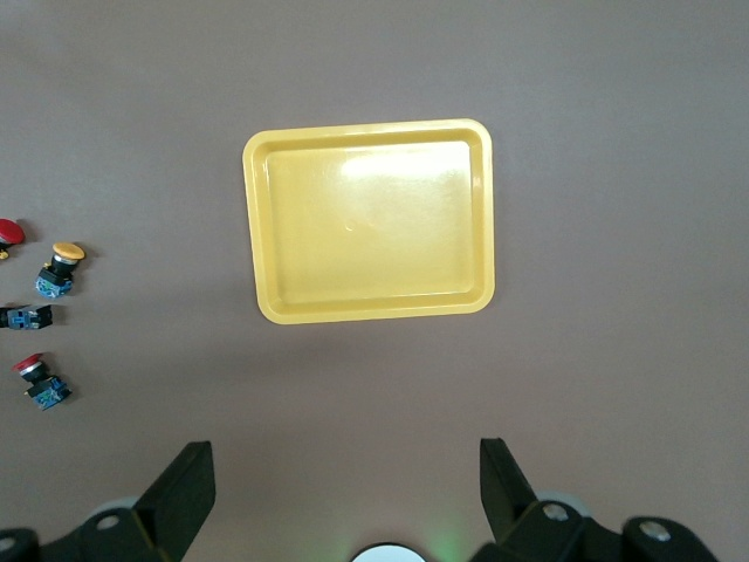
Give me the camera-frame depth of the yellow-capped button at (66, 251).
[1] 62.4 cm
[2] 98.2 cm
[1] 62.4 cm
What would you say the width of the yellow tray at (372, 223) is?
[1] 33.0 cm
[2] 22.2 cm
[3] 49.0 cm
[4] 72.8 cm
[1] 33.0 cm
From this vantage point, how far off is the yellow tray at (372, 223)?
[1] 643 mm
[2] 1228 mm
[1] 643 mm
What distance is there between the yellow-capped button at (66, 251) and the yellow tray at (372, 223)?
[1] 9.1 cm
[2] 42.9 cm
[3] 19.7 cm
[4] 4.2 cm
[2] 42.9 cm
